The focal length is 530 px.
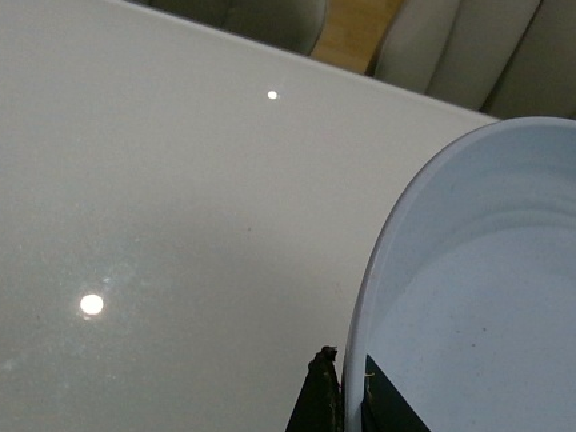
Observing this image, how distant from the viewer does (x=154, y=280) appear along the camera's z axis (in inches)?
15.61

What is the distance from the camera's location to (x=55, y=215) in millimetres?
407

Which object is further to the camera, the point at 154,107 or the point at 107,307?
the point at 154,107

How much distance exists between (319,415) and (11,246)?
36.6 cm

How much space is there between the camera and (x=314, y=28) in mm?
680

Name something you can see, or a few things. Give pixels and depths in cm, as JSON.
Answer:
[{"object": "plate", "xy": [546, 312], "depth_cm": 14.8}]

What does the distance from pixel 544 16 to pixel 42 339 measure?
2.549ft

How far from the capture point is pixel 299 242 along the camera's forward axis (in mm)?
466

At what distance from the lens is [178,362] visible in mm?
361

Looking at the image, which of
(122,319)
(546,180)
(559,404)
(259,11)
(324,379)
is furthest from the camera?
(259,11)

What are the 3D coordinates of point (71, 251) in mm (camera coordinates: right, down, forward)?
(-161, 26, 391)

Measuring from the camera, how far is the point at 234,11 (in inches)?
28.68

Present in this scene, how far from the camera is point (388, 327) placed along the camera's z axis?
122mm

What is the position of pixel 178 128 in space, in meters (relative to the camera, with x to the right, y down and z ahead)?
(-0.105, -0.083, 0.510)

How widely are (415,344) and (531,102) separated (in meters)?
0.812

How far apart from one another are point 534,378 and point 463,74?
728 millimetres

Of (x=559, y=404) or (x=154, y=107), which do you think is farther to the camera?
(x=154, y=107)

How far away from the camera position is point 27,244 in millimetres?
384
